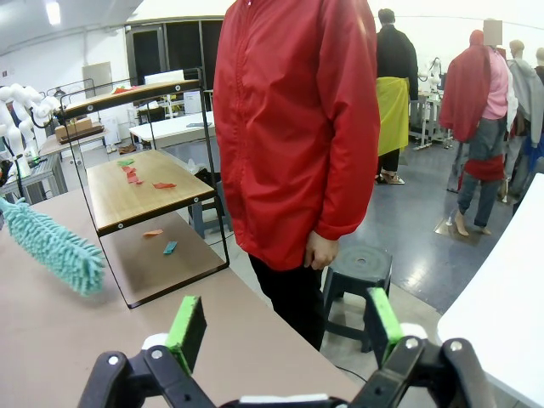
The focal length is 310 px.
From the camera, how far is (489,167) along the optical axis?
170.8cm

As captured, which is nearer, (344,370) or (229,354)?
(229,354)

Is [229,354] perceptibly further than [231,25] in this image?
No

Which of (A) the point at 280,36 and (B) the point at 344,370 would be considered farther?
(B) the point at 344,370

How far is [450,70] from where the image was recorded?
1.68m

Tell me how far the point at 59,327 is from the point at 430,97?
475.5cm

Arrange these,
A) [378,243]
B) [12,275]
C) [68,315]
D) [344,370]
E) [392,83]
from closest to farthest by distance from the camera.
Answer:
[68,315], [12,275], [344,370], [378,243], [392,83]

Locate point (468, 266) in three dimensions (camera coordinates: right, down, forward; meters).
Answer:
(1.293, 0.354, 1.707)

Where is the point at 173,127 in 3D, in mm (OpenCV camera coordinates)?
(-671, -583, 1959)

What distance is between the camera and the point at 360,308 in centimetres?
149.5

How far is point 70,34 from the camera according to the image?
435.8cm

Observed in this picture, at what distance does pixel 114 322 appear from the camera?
17.66 inches

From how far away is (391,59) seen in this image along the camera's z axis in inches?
94.63

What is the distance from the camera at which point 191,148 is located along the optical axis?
9.411 feet

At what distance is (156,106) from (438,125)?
4766 mm

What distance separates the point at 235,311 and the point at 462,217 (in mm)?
2135

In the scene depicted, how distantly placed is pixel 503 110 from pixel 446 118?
43.0 cm

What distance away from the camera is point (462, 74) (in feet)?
5.25

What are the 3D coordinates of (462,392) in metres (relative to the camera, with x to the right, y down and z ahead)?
(0.056, 0.053, 0.066)

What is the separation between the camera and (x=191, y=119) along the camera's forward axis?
2.17m

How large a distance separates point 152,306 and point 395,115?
8.338ft

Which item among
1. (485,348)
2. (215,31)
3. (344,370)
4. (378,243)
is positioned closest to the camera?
(485,348)
